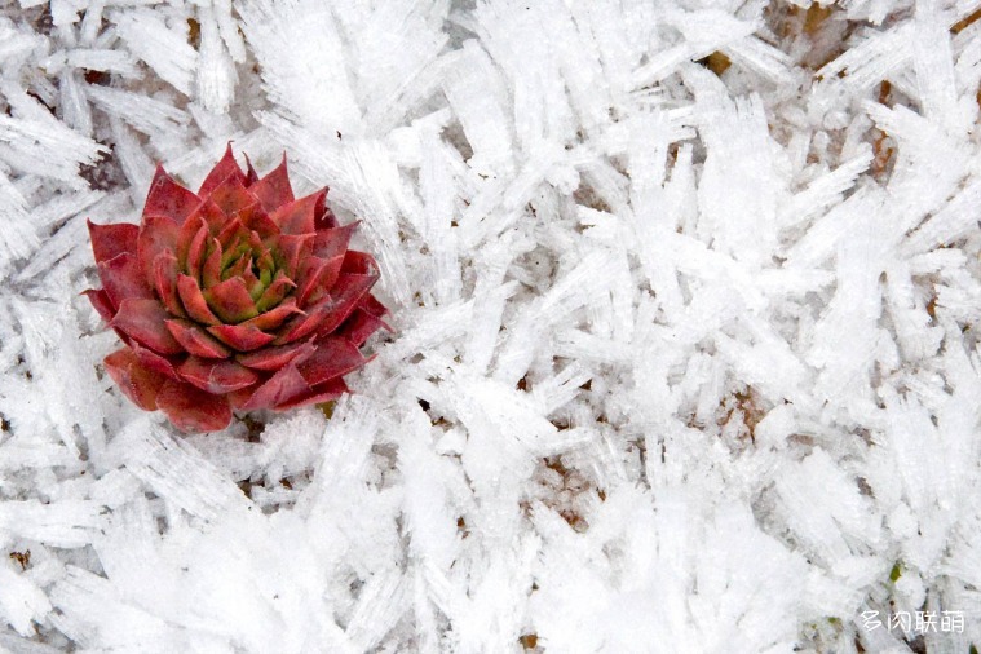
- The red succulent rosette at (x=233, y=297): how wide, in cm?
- Something like 6.5 cm.
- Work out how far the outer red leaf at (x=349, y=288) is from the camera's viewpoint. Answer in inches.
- It's 12.6 in away.
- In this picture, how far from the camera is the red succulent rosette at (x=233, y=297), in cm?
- About 30.9 cm.
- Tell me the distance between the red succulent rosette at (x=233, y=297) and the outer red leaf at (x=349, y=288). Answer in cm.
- It comes to 2.7 cm.
